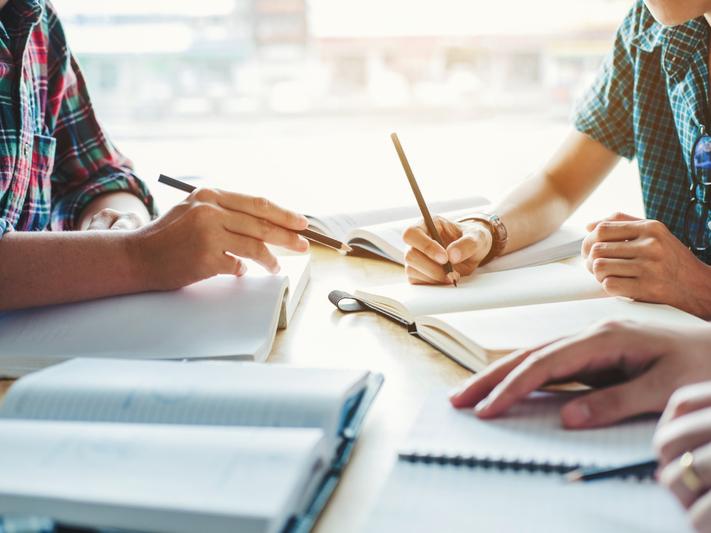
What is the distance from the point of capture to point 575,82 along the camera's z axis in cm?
319

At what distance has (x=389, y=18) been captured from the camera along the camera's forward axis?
9.86 feet

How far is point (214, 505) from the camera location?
1.05ft

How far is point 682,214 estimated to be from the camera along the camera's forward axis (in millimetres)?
1179

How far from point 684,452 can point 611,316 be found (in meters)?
0.32

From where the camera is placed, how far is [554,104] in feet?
10.6

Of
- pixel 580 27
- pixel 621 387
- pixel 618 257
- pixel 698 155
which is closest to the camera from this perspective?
pixel 621 387

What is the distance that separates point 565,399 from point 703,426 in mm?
141

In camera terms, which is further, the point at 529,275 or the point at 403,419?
the point at 529,275

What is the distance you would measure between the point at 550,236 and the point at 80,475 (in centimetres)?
96

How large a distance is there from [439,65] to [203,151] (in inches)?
56.0

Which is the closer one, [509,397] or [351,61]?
[509,397]

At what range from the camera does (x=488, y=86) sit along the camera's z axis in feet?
10.6

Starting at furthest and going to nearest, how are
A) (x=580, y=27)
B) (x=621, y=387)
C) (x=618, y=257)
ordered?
(x=580, y=27) > (x=618, y=257) > (x=621, y=387)

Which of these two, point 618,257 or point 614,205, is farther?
point 614,205

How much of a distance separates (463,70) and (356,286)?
2.57 metres

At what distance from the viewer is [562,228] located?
119cm

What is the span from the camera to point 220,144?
270cm

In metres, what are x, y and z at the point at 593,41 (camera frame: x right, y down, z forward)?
(1.19, -1.12, 2.98)

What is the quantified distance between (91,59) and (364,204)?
2216 millimetres

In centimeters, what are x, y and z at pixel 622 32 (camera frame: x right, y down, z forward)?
(53, -47, 119)

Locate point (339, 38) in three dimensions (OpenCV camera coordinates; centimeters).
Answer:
(-8, -117, 305)

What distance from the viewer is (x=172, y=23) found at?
9.65 feet
